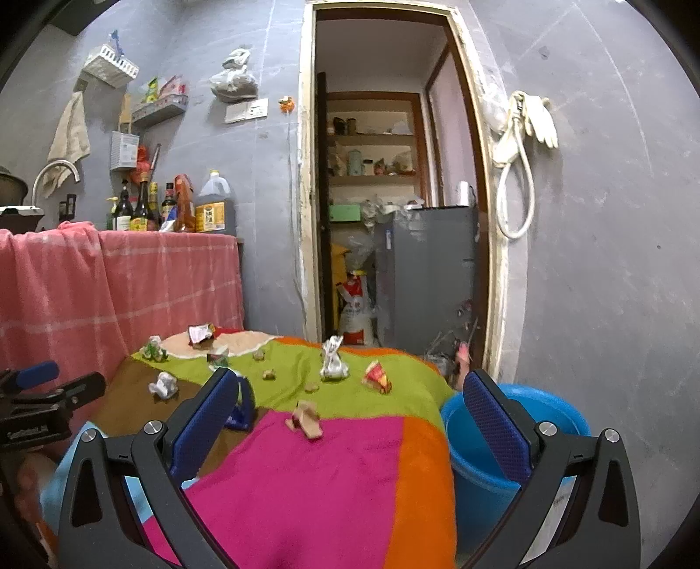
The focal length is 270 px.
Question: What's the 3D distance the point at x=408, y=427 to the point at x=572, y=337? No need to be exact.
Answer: 28 inches.

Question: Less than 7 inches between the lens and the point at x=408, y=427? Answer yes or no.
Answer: No.

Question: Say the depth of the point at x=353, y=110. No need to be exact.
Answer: 79 inches.

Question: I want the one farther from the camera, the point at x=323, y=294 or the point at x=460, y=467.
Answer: The point at x=323, y=294.

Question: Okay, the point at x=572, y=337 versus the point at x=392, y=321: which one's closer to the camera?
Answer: The point at x=572, y=337.

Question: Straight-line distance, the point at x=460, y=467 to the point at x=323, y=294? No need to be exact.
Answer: 33 inches.

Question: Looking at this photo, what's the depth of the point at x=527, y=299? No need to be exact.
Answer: 34 inches.

